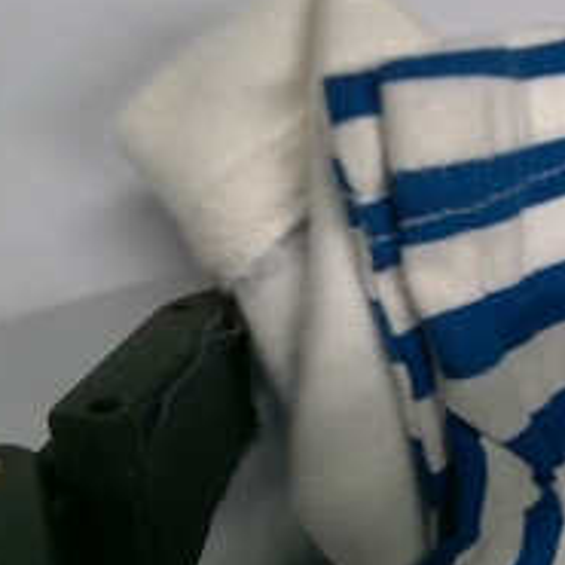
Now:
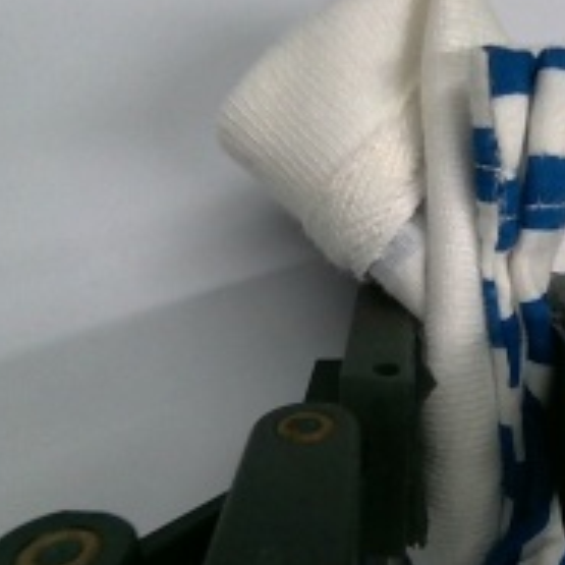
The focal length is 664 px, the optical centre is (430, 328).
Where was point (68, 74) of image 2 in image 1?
[0, 76]
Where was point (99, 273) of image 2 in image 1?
[35, 282]
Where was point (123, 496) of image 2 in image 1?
hidden
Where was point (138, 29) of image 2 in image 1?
[75, 26]
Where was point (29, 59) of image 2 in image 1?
out of view
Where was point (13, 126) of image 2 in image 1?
out of view
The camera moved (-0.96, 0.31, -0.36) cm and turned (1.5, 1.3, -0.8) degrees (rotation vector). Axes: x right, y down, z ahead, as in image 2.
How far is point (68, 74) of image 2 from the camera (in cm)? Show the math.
Same point in image 1: (0, 76)
Lens distortion: too large to triangulate
Depth: about 9.5 cm
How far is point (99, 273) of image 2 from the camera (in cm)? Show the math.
Same point in image 1: (35, 282)
Lens distortion: small
Corrected for the turn = (35, 282) rotated by (-1.5, -1.3, 0.8) degrees = (16, 293)
Disparity in x = 16 - 99 = -83 px
Pixels from centre = 16 - 430 = -414 px
Depth = (focal length * move right - pixels from centre * move ahead) / disparity = (664 * (-0.96) - (-414) * (-0.36)) / (-83) = (-637.44 - 149.04) / (-83) = -786.48 / (-83) = 9.5 cm
